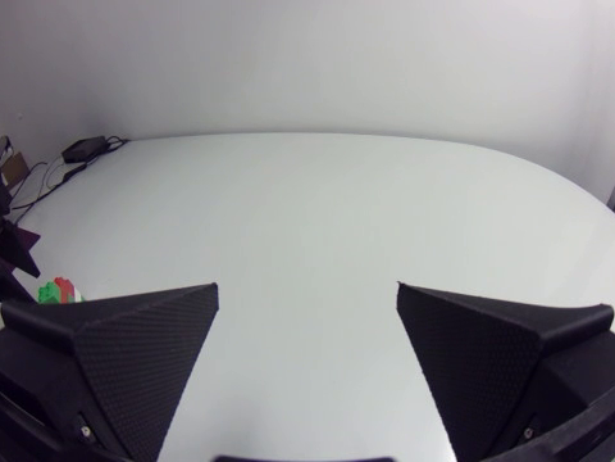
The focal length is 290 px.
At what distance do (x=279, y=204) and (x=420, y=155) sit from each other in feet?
1.095

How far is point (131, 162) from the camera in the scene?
77.0 cm

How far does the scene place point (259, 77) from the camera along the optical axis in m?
0.682

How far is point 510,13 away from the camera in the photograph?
0.392 metres

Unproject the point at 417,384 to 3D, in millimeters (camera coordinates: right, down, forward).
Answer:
(111, 158, 255)

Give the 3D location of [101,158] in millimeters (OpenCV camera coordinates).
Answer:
(-762, -256, 859)

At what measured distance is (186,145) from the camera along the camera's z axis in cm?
78.9

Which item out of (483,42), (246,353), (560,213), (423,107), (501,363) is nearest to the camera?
(501,363)

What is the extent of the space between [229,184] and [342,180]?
0.753 ft

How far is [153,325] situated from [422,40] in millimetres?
704

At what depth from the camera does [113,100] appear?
83.0 cm

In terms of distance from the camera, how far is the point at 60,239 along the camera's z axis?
508 mm

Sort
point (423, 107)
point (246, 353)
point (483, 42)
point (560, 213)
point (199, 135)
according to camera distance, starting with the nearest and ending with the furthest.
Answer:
point (246, 353), point (560, 213), point (483, 42), point (423, 107), point (199, 135)

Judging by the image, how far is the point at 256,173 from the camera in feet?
1.975

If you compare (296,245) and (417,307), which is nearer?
(417,307)

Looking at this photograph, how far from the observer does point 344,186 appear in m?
0.534

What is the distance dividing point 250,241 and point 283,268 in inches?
3.20

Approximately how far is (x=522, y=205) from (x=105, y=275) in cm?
75.8

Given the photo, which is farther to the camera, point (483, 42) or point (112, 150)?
point (112, 150)

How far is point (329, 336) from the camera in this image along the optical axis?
31.3 cm

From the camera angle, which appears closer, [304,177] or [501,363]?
[501,363]

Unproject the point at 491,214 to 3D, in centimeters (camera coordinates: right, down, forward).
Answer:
(31.5, -2.4, 43.0)
